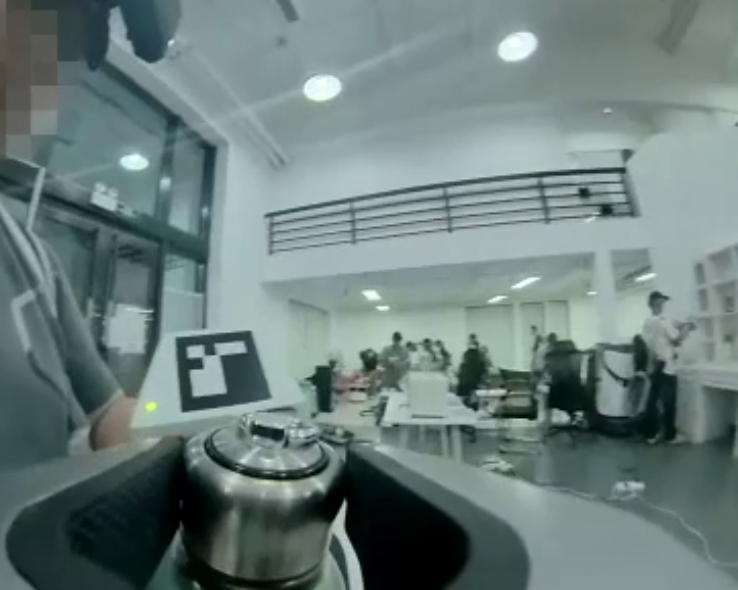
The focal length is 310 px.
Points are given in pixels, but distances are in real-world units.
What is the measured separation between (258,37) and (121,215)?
3.136 meters

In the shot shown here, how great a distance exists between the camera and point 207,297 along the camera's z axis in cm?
420.6

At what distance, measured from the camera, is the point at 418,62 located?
14.939 ft

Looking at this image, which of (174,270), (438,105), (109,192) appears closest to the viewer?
(109,192)

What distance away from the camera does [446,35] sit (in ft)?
13.838

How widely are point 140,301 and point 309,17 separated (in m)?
4.572

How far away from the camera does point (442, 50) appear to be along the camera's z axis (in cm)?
443.0

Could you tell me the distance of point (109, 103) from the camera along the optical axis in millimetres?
2685

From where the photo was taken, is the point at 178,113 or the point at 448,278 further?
the point at 448,278

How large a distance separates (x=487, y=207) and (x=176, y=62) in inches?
204.29

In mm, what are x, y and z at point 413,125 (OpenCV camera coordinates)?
(973, -3119, 5561)

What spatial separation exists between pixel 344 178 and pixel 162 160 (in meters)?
3.206

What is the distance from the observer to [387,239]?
17.064 ft

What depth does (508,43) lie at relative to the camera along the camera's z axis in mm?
3836

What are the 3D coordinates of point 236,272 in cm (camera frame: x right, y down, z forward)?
(-206.7, -35.9, 455.3)

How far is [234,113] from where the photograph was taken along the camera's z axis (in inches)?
166.47

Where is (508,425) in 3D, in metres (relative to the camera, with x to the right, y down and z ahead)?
(2.116, 1.872, 4.501)

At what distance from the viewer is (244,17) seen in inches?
118.17

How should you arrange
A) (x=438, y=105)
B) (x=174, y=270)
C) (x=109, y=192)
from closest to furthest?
(x=109, y=192) < (x=174, y=270) < (x=438, y=105)

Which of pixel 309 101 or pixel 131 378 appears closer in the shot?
pixel 131 378

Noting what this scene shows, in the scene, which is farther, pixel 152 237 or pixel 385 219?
pixel 385 219

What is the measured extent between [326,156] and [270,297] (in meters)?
2.949

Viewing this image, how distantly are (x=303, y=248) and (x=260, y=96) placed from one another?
2722 mm
